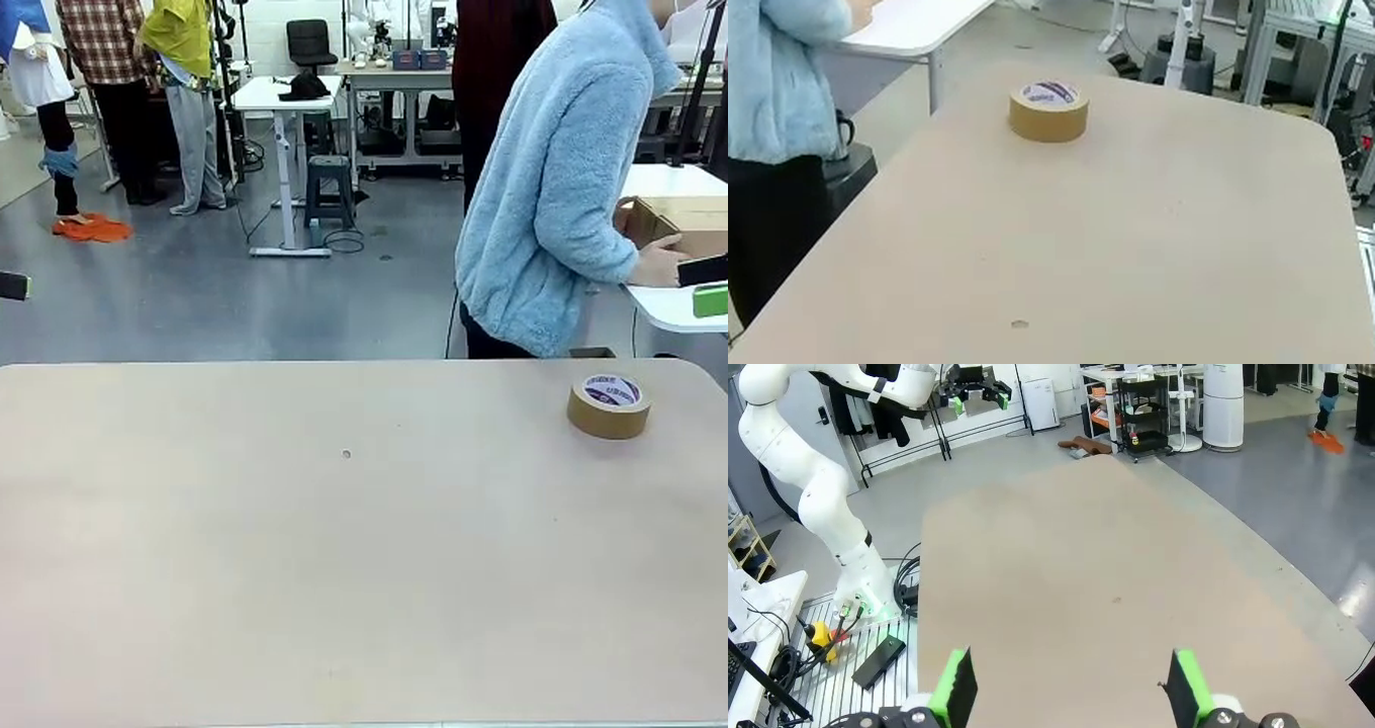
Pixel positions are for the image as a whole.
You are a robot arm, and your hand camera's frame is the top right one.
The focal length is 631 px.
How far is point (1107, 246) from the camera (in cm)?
68.1
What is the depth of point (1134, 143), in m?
0.865
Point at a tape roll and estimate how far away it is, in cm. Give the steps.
Location: (1048, 110)
Edges: (1009, 111), (1087, 111)
Apparent size = 1087 - 1009 = 78 px
Physical size ~ 10.7 cm
Distance from the camera = focal length * physical size / apparent size = 631 * 10.7 / 78 = 86.6 cm
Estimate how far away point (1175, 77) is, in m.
2.329
